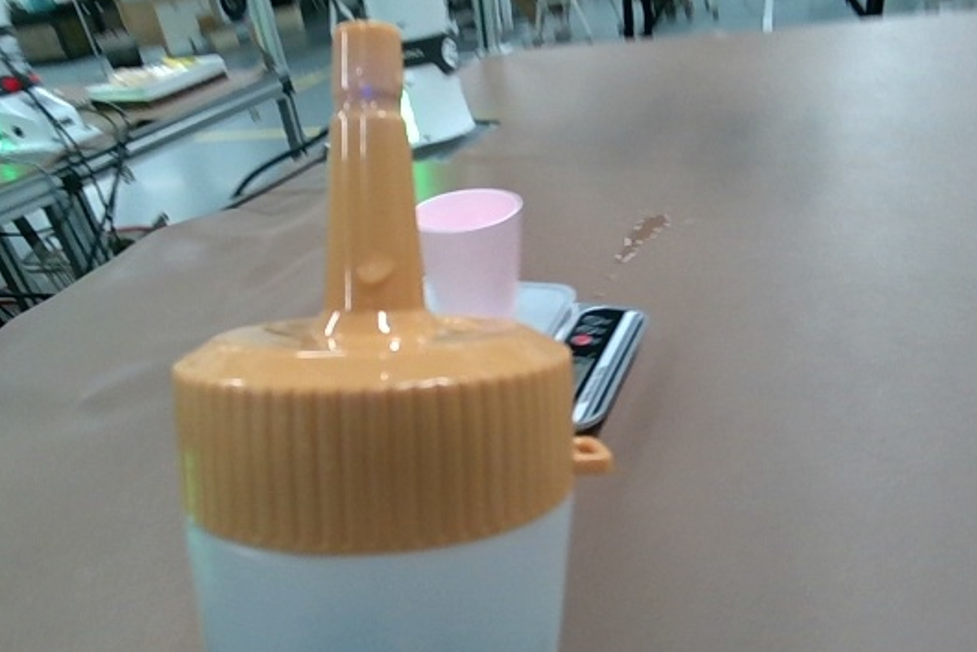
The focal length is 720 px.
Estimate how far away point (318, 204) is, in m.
0.910
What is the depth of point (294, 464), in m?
0.074
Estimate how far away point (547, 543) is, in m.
0.093
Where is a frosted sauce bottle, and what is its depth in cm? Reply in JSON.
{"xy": [379, 458], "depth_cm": 7.5}
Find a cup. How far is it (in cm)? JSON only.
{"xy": [470, 228], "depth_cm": 48.6}
